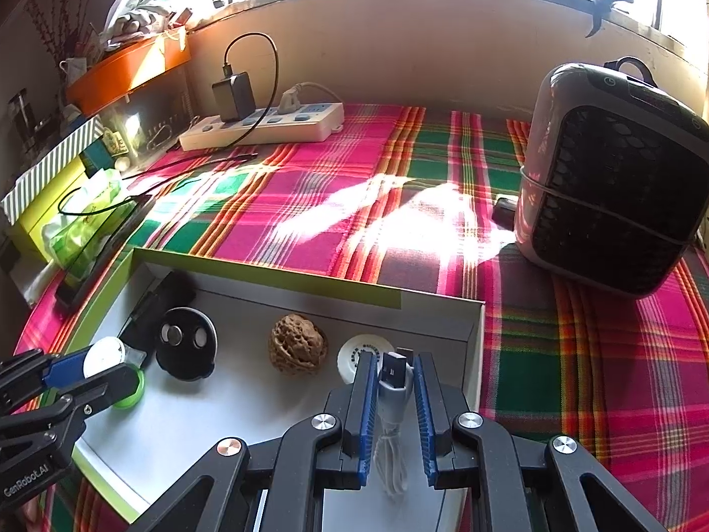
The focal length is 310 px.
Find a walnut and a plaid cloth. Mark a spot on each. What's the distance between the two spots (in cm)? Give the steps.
Walnut: at (298, 344), depth ≈ 13.1 cm
Plaid cloth: at (620, 374), depth ≈ 13.9 cm
Offset across the image ≈ 17.7 cm
Depth offset = 13.9 - 13.1 = 0.8 cm
Distance = √(offset across the image² + depth offset²) = √(17.7² + 0.8²) = 17.7 cm
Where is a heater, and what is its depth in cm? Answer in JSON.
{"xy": [615, 179], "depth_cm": 11.8}
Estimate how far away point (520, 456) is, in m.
0.068
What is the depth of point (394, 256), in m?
0.201
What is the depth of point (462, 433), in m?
0.075
